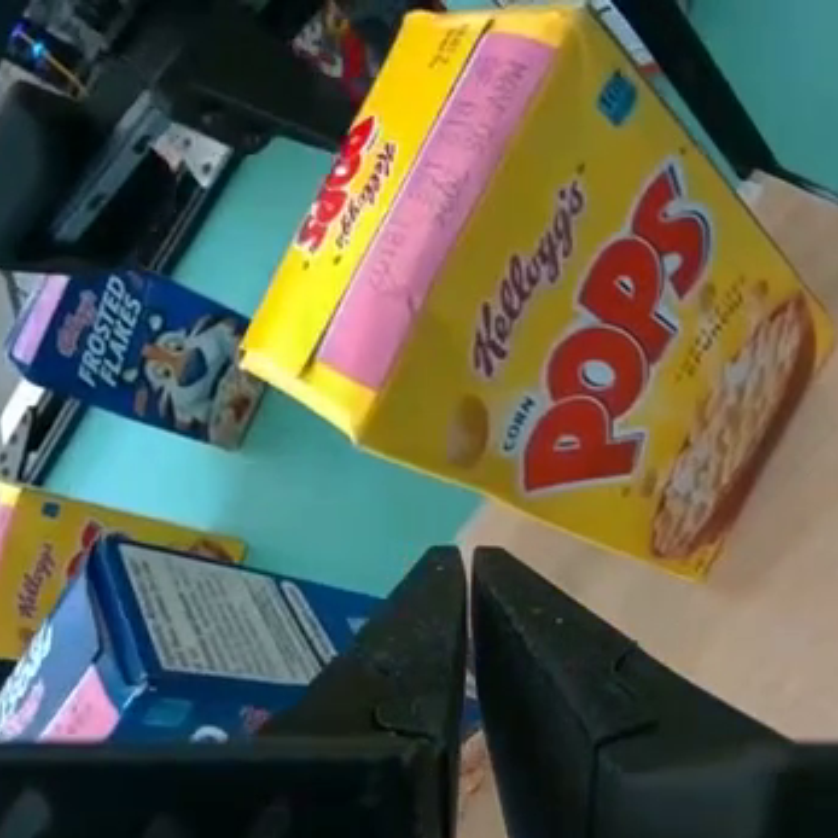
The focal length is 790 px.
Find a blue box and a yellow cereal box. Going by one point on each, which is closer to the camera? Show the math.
Blue box: at (124, 339), depth ≈ 38.2 cm
Yellow cereal box: at (542, 317), depth ≈ 12.5 cm
Compare the depths: 12.5 < 38.2
Closer to the camera: yellow cereal box
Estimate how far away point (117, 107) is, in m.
0.185
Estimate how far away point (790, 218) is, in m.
0.206
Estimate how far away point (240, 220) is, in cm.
50.0
